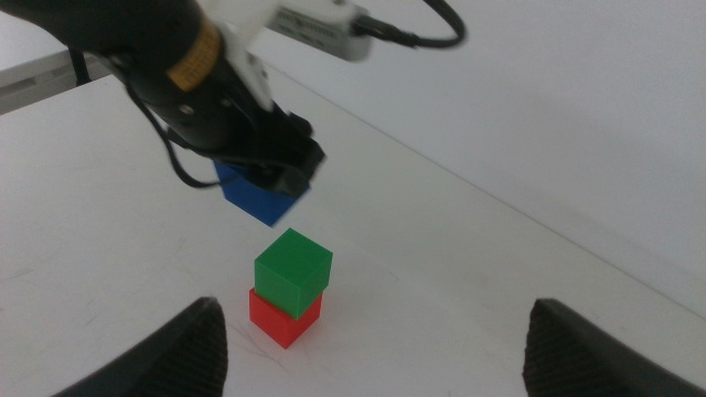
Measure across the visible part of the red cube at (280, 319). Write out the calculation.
Actual size ≈ 6.1 cm
Edge pixels: (251, 317), (312, 322)
Size in pixels = sqrt((312 - 251)^2 + (322 - 317)^2) = 61 px
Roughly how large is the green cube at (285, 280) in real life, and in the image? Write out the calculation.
Actual size ≈ 7.0 cm
Edge pixels: (270, 303), (313, 241)
Size in pixels = sqrt((313 - 270)^2 + (303 - 241)^2) = 75 px
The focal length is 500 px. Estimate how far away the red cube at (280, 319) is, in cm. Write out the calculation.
Distance = focal length * actual size / size in pixels = 500 * 6.1 / 61 = 50.0 cm
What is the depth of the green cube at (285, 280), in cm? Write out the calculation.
Distance = focal length * actual size / size in pixels = 500 * 7.0 / 75 = 46.7 cm
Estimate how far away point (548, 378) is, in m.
0.107
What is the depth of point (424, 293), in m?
0.558
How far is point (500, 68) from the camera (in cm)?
59.6
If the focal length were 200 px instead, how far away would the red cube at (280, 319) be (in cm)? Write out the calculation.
Distance = focal length * actual size / size in pixels = 200 * 6.1 / 61 = 20.0 cm
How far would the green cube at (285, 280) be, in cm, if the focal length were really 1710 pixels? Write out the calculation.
Distance = focal length * actual size / size in pixels = 1710 * 7.0 / 75 = 159.6 cm
